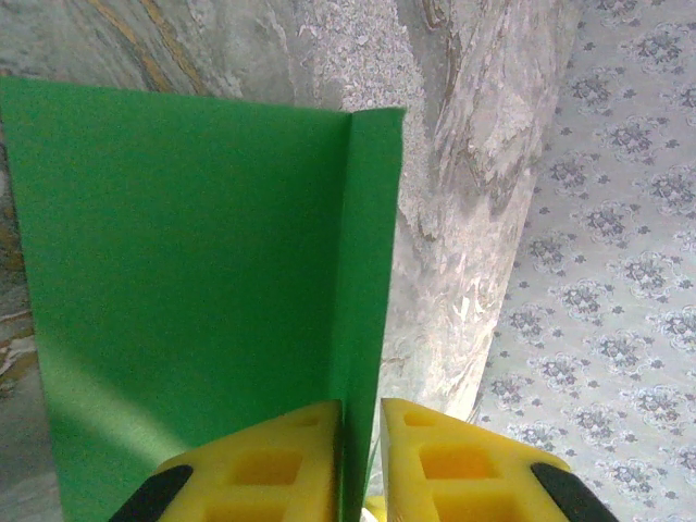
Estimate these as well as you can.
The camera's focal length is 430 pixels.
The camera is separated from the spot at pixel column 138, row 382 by 93 millimetres.
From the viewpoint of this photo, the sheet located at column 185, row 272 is 94 millimetres away.
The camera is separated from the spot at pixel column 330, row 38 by 120 millimetres.
